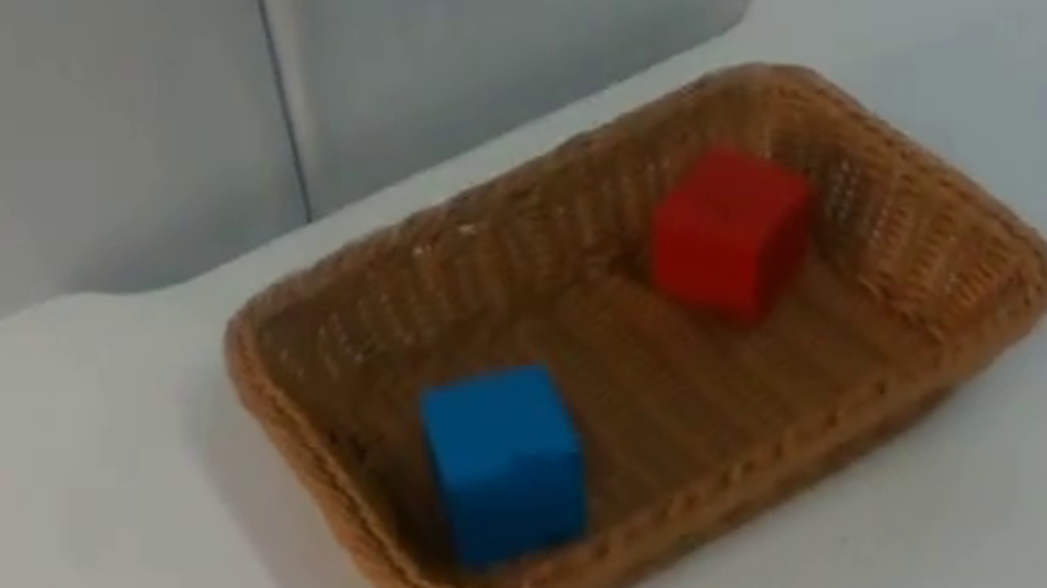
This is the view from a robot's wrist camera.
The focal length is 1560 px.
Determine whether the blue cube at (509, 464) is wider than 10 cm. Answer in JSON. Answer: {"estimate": false}
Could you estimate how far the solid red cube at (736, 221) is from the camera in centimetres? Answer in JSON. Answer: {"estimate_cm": 63.6}
